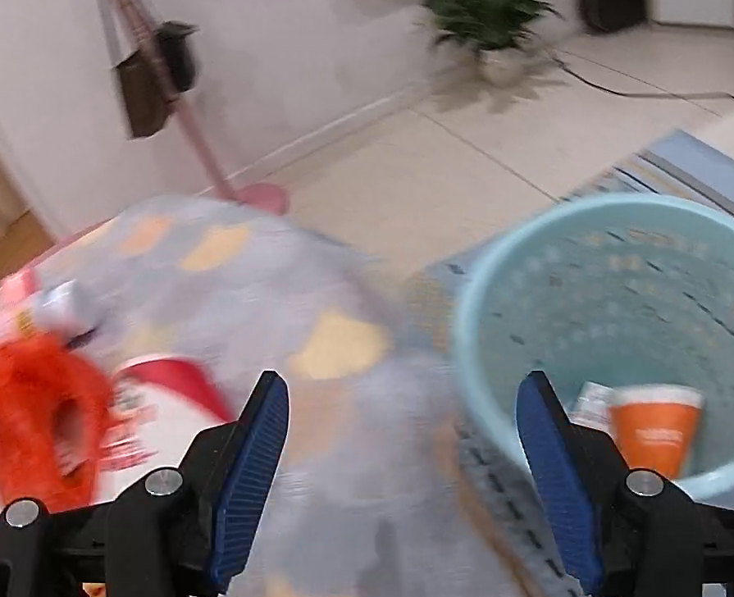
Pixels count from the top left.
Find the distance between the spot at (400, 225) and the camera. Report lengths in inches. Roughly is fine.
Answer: 58 inches
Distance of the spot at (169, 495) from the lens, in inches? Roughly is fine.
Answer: 3 inches
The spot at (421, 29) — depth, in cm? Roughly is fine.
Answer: 181 centimetres
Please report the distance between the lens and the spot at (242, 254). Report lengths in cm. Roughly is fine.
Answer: 35 centimetres
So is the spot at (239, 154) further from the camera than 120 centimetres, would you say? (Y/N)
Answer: Y
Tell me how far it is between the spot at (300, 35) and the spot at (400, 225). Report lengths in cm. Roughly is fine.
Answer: 83 centimetres
